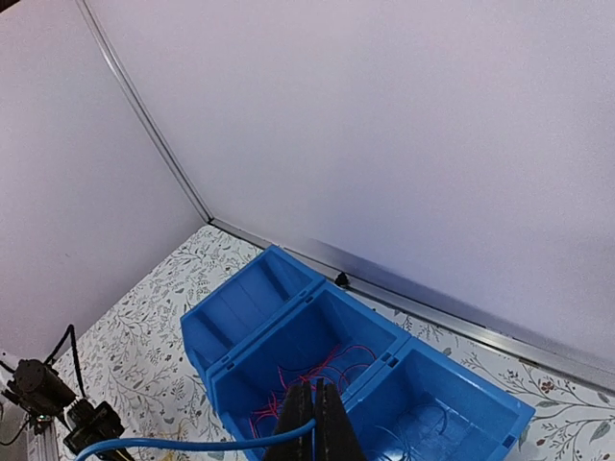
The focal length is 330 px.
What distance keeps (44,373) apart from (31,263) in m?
0.584

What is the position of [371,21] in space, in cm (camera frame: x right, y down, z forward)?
(5.5, -18.1, 24.4)

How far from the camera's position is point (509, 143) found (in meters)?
0.231

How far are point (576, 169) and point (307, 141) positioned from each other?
1.058 ft

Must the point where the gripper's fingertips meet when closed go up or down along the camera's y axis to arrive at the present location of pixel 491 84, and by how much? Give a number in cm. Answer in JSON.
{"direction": "up", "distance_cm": 16.4}

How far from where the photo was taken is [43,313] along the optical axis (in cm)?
75.9

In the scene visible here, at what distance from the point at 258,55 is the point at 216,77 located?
0.440 feet

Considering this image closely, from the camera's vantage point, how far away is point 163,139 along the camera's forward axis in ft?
2.924

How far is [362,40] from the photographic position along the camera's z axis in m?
0.265

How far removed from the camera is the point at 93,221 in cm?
83.1

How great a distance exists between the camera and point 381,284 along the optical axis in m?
0.552

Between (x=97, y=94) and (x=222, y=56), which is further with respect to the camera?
(x=97, y=94)

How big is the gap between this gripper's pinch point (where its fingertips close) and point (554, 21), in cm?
25.2

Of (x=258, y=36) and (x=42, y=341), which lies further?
(x=42, y=341)

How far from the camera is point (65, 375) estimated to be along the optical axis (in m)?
0.670

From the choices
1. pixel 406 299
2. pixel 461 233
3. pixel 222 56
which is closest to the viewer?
pixel 461 233

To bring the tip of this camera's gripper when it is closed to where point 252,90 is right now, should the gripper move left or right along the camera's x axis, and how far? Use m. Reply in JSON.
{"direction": "left", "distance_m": 0.082}

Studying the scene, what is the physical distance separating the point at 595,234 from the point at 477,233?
13.1cm

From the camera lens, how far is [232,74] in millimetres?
441

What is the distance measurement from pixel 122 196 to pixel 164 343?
0.489 meters

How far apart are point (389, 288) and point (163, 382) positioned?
0.461m

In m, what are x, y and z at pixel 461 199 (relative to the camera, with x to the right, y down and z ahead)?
(0.156, -0.030, 0.309)

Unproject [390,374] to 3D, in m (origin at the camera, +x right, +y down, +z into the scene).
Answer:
(0.082, 0.147, 0.302)

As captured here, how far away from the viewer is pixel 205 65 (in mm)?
473

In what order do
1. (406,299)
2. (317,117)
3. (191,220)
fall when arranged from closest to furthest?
(317,117) → (406,299) → (191,220)

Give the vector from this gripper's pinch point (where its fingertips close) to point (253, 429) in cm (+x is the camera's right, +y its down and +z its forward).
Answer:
(-7.9, 22.7, 29.9)
